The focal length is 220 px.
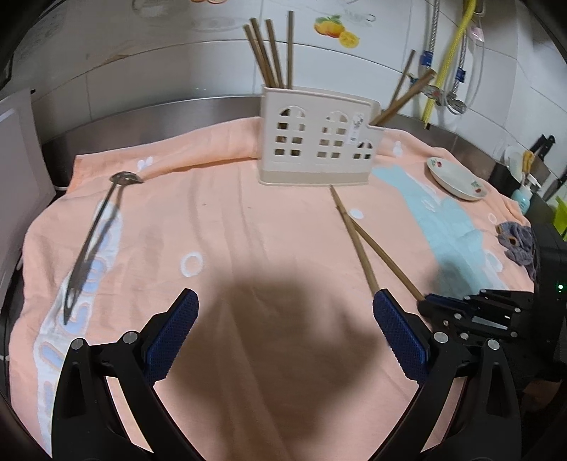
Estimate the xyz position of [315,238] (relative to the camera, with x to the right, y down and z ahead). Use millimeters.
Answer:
(34, 10, 246)

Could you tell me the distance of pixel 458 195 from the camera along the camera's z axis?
37.4 cm

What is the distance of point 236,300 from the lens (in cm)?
17.7

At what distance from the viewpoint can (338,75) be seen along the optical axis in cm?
34.6

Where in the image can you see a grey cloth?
(517, 244)

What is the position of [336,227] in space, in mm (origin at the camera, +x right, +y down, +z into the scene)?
(63, -2, 263)

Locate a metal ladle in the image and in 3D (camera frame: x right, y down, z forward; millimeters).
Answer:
[124, 177], at (-232, -75, 244)

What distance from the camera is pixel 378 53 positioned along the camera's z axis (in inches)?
12.51

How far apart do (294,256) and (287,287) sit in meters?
0.04

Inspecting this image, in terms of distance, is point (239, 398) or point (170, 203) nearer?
point (239, 398)

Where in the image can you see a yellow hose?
(447, 60)

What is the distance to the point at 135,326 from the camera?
0.14 metres

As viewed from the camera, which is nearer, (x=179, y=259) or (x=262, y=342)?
(x=262, y=342)

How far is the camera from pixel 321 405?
0.12 metres

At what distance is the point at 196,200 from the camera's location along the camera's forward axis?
0.891 ft

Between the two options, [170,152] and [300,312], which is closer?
[300,312]

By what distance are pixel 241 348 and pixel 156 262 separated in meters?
0.12

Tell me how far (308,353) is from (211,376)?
76 millimetres

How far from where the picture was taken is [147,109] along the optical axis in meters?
0.27

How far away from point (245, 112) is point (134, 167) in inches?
8.71
